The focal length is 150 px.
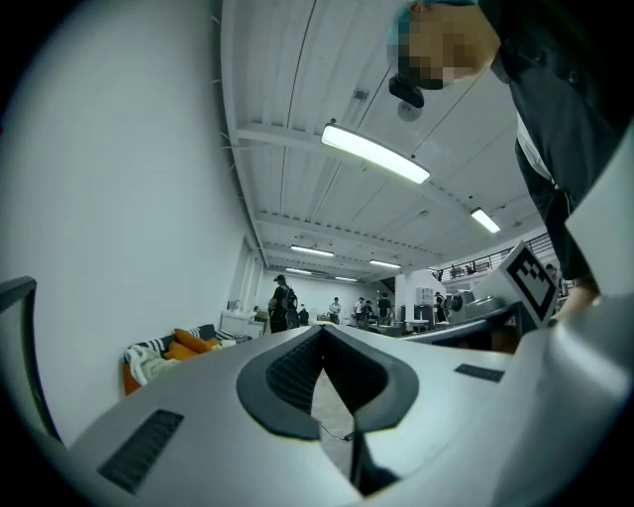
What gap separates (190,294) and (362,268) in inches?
178.53

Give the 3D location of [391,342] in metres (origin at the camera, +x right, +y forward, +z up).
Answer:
(0.041, 0.074, -0.052)

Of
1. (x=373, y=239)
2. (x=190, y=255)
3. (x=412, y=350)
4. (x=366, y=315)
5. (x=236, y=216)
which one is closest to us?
(x=412, y=350)

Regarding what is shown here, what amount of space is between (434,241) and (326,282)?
12.367 feet

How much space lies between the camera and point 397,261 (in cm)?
448.4

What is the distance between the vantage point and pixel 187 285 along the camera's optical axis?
4.152ft

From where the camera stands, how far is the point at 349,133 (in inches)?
41.95

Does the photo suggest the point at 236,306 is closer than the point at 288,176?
No

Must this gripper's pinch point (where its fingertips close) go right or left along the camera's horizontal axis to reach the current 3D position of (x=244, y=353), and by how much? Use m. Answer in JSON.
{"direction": "left", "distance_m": 0.047}

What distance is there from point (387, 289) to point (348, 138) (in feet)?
16.380

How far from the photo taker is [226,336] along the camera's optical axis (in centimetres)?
184.0

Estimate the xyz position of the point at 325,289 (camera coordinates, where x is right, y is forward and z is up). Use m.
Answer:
(0.208, 5.439, -1.391)

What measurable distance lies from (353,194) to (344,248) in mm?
2196

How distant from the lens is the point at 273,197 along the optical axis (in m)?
2.557

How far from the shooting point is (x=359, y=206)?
2.589 metres

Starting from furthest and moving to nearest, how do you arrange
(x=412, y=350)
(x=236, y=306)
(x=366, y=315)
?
(x=366, y=315)
(x=236, y=306)
(x=412, y=350)

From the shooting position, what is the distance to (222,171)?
1.525m

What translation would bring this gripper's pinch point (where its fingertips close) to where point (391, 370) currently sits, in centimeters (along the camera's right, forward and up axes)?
(2.3, -5.9, 0.2)

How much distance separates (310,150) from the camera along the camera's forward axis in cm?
143.4

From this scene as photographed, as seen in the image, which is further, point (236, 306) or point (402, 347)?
point (236, 306)

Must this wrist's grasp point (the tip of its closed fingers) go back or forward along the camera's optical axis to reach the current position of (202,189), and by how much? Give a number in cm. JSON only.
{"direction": "forward", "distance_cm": 113.6}

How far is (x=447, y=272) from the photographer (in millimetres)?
4117

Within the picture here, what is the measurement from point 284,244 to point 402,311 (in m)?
4.426

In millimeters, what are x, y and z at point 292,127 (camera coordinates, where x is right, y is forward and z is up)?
(-297, 1348, 1374)

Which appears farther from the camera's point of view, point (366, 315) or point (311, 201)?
point (366, 315)

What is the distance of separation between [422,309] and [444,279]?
1288mm

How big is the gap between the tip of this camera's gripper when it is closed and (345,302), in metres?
5.557
